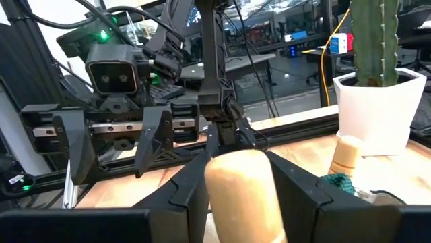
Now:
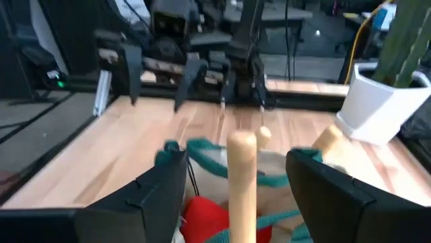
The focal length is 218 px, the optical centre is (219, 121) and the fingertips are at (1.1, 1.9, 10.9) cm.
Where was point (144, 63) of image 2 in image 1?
[93, 129]
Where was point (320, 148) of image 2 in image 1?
[340, 170]
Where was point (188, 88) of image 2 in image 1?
[151, 143]
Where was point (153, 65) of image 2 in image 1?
[106, 130]
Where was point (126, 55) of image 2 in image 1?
[64, 123]
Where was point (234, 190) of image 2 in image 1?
out of view
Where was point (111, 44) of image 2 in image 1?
[49, 119]
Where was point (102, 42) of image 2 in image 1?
[35, 119]
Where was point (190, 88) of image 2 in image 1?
[154, 142]
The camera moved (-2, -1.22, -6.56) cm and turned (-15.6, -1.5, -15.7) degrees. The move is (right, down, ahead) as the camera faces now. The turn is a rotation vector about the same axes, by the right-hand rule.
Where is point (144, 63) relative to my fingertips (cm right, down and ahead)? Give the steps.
Match in image 1: (93, 129)
Lens distortion: small
Without the rotation = (93, 129) rotated by (15.6, 1.5, 15.7) degrees = (105, 34)
Parallax in x = 105 − 144 = -39 px
Pixels from centre = 105 − 219 = -114 px
Depth = (focal length × move right − pixels from centre × move ahead) / parallax = (218 × (-2) − (-114) × (-6.56)) / (-39) = (-436 − 747.84) / (-39) = -1183.84 / (-39) = 30.4 cm
Right of the camera = (x − centre x) × depth / focal length = (144 − 219) × 30.4 / 218 = -10.5 cm
Down from the camera = (y − centre y) × depth / focal length = (63 − 121) × 30.4 / 218 = -8.1 cm
From the fingertips = (right, down, depth) − fingertips = (-10.5, -8.1, 30.4) − (1.1, 1.9, 10.9) = (-11.6, -10.0, 19.5) cm
Between the fingers? no
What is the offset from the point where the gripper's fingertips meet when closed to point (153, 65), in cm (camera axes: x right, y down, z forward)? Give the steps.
Match in image 1: (106, 130)
Lens distortion: small
Without the rotation = (106, 130) rotated by (15.6, 1.5, 15.7) degrees = (118, 39)
Parallax in x = 118 − 153 = -35 px
Pixels from centre = 118 − 219 = -101 px
Depth = (focal length × move right − pixels from centre × move ahead) / parallax = (218 × (-2) − (-101) × (-6.56)) / (-35) = (-436 − 662.56) / (-35) = -1098.56 / (-35) = 31.4 cm
Right of the camera = (x − centre x) × depth / focal length = (153 − 219) × 31.4 / 218 = -9.5 cm
Down from the camera = (y − centre y) × depth / focal length = (65 − 121) × 31.4 / 218 = -8.1 cm
From the fingertips = (right, down, depth) − fingertips = (-9.5, -8.1, 31.4) − (1.1, 1.9, 10.9) = (-10.6, -10.0, 20.5) cm
Between the fingers? no
